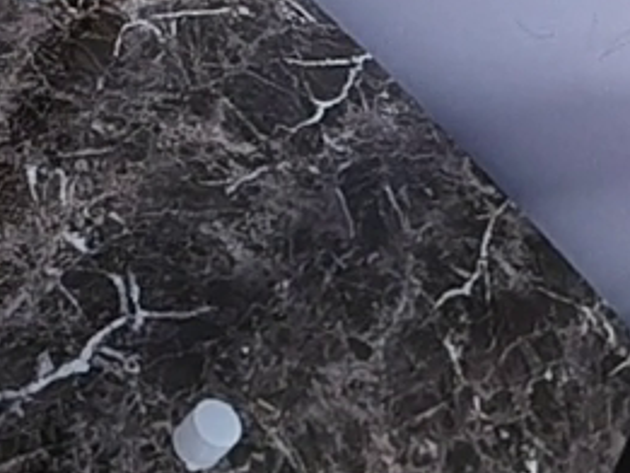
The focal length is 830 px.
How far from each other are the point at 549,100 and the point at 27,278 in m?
0.518

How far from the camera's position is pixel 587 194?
737mm

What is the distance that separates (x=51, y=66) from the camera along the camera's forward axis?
466 mm

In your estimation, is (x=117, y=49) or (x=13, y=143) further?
(x=117, y=49)

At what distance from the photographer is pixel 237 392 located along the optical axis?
39.4 cm

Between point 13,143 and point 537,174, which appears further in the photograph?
point 537,174

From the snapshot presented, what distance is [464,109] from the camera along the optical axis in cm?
77.2

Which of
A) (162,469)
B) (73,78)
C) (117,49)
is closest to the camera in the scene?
(162,469)

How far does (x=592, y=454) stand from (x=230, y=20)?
0.411 meters

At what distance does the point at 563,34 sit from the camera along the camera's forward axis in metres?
0.700

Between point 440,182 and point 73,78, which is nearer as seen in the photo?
point 73,78

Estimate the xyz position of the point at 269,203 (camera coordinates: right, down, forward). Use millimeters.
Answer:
(-28, -20, 500)

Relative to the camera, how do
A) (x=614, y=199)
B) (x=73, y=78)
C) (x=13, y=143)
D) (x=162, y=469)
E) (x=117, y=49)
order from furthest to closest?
1. (x=614, y=199)
2. (x=117, y=49)
3. (x=73, y=78)
4. (x=13, y=143)
5. (x=162, y=469)

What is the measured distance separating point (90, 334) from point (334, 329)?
0.488ft

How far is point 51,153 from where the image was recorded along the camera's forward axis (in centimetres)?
42.4

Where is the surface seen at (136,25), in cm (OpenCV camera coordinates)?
(-12.1, -14.3, 54.1)

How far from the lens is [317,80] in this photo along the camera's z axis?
2.069 feet

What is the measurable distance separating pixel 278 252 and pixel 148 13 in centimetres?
20.7

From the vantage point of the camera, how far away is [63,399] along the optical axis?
33.7 cm

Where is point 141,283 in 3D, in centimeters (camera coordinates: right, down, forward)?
(-8.5, 2.2, 40.3)

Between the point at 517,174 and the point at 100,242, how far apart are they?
0.472m

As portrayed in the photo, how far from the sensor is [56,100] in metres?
0.452

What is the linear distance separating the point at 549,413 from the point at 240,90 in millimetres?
302
